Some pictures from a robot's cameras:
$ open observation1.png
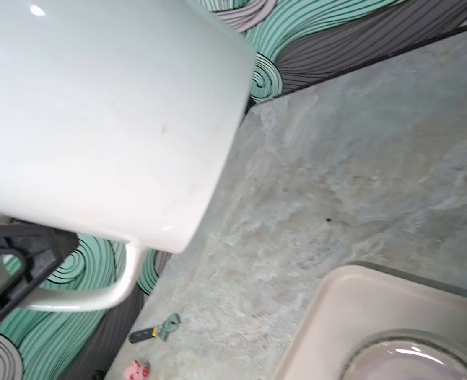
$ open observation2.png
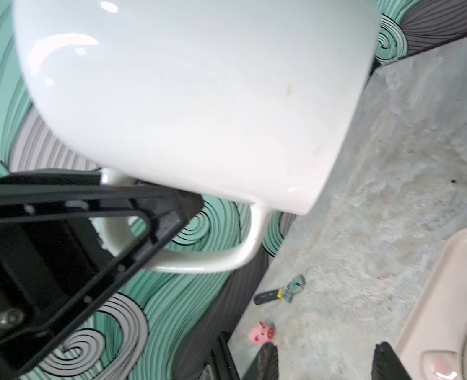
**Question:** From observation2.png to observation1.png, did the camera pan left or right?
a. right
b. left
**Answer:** a. right

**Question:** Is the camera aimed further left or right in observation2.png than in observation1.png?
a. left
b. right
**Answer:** a. left

